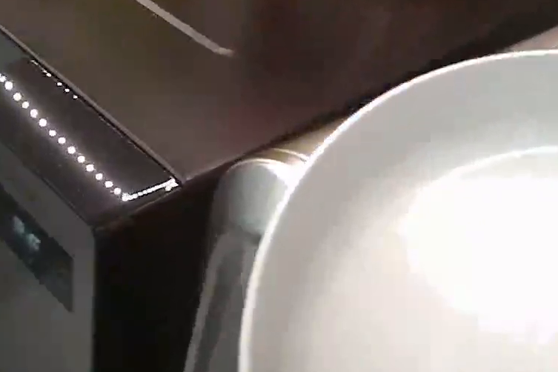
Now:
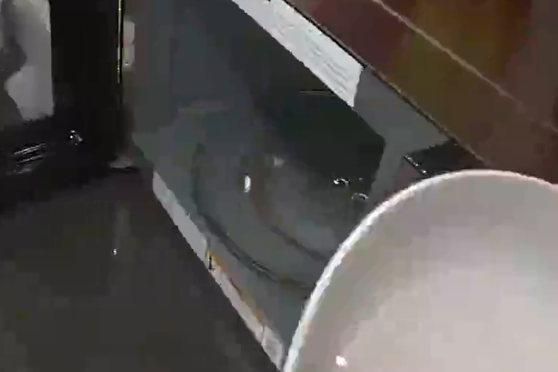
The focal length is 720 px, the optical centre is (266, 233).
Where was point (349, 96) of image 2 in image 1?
out of view
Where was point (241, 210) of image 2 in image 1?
out of view
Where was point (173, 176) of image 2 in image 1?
out of view
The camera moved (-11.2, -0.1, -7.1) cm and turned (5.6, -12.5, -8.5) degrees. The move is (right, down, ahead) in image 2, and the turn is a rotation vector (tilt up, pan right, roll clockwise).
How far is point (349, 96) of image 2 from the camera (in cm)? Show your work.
Match in image 1: out of view, so can't triangulate
Depth by eye ~ 42.1 cm
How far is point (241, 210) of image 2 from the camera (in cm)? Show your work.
Match in image 1: out of view, so can't triangulate
Depth by eye ~ 67.9 cm
